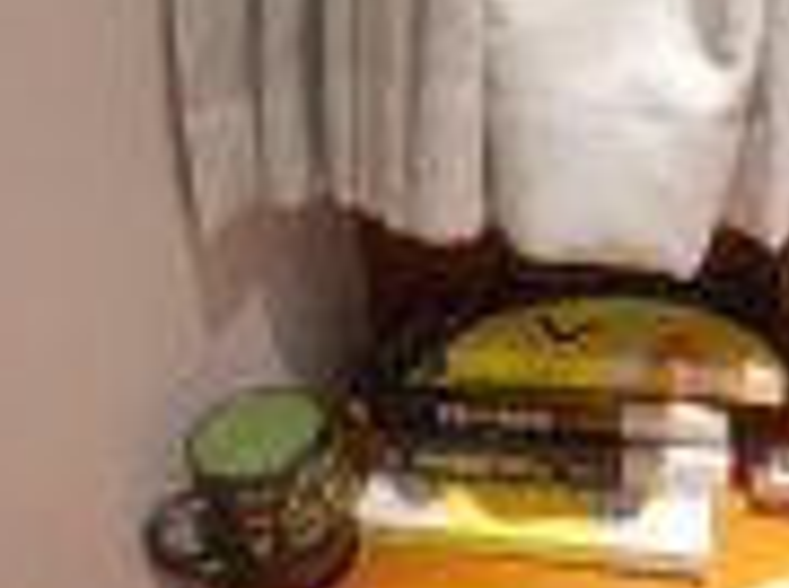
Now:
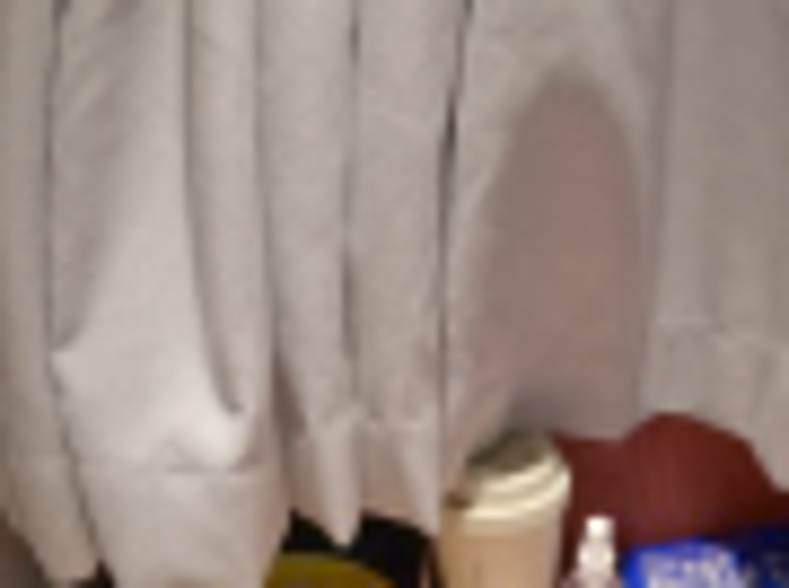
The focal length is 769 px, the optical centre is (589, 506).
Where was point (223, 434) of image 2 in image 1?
[707, 84]
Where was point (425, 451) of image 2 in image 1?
out of view
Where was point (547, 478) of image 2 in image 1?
out of view
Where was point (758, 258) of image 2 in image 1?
out of view
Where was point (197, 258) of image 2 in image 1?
out of view
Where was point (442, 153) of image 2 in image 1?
out of view
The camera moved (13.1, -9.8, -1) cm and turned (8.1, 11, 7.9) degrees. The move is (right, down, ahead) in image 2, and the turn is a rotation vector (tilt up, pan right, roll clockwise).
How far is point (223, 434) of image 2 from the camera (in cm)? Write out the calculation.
Same point in image 1: (707, 84)
Lens distortion: too large to triangulate
Depth ~ 30.8 cm
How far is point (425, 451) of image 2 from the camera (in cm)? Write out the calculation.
Same point in image 1: out of view, so can't triangulate
Depth ~ 37.3 cm
